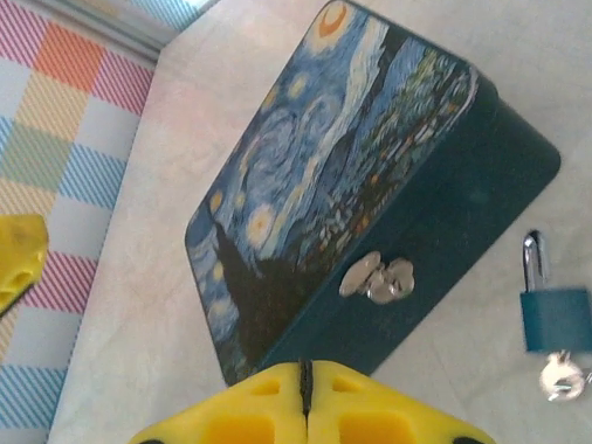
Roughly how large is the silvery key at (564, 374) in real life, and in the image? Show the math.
Physical size ≈ 1.7 cm
Opposite edges: (546, 396), (575, 362)
Apparent size = √((575 - 546)² + (396 - 362)²) = 45 px
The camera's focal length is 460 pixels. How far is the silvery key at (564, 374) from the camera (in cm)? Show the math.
Distance from the camera = focal length × physical size / apparent size = 460 × 1.7 / 45 = 17.4 cm
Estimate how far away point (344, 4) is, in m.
0.23
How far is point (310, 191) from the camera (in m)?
0.21
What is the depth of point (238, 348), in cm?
21.6
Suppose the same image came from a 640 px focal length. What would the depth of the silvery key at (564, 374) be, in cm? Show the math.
Distance from the camera = focal length × physical size / apparent size = 640 × 1.7 / 45 = 24.2 cm
